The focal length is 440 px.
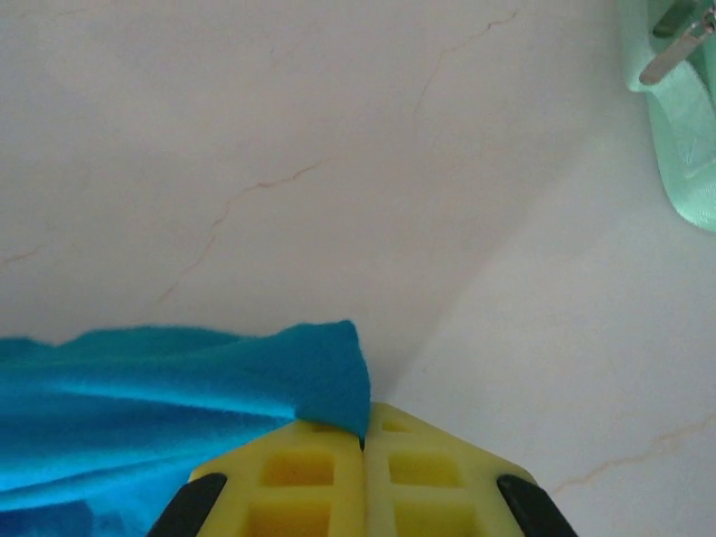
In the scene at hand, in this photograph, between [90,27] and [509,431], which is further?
[90,27]

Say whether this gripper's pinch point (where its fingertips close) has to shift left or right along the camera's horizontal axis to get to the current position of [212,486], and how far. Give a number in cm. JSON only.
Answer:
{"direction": "left", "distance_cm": 2.1}

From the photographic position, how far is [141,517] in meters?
0.27

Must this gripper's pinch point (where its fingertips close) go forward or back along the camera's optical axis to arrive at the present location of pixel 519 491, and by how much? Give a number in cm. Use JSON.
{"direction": "back", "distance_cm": 3.4}

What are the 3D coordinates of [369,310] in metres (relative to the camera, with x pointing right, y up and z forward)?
(0.009, -0.026, 0.275)

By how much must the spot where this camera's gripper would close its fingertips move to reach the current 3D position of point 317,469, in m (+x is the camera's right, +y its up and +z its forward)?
(-0.008, 0.000, -0.021)

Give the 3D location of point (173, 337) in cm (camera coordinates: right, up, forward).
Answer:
(-12.1, -4.6, 29.2)

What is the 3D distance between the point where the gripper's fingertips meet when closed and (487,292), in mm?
187

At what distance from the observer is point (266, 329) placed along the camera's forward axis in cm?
28.5

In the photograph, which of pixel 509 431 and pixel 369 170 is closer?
pixel 509 431

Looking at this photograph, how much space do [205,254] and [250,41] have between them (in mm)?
165

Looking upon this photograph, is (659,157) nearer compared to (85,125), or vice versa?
(659,157)

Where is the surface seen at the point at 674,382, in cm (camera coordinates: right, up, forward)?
(17.3, -6.2, 23.6)

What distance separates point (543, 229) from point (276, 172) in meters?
0.18

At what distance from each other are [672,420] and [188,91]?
1.246 feet

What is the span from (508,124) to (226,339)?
22.8 centimetres

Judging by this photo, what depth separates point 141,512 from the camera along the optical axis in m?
0.27

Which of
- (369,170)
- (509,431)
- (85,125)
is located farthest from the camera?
(85,125)

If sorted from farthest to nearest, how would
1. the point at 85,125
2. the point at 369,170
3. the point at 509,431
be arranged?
the point at 85,125 > the point at 369,170 > the point at 509,431

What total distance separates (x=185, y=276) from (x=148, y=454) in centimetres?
12.4

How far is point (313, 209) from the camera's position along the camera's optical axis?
0.965ft

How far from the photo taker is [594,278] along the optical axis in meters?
0.25

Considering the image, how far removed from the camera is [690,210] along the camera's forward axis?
0.24m

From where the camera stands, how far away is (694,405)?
23.3cm

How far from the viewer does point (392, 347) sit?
10.56 inches

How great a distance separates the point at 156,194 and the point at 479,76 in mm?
241

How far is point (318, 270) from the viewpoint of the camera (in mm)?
286
